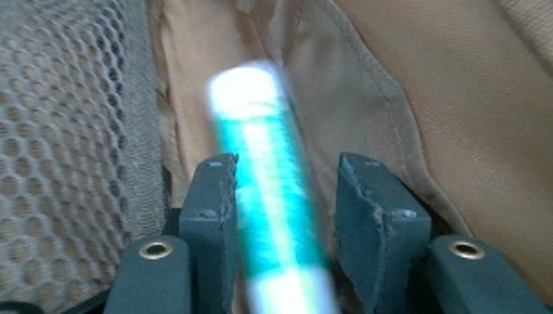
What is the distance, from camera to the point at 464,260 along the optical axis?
6.9 centimetres

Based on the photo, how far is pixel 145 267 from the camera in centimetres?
6.5

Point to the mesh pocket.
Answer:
(24, 126)

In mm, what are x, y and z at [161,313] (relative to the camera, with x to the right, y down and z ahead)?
(-16, 22, 55)

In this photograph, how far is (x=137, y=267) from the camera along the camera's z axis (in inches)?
2.54

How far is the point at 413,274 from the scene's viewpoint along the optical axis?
0.249 ft

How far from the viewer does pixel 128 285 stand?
0.06 m

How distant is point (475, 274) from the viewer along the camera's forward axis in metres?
0.07

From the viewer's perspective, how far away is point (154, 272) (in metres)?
0.06

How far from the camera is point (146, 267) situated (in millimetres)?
65
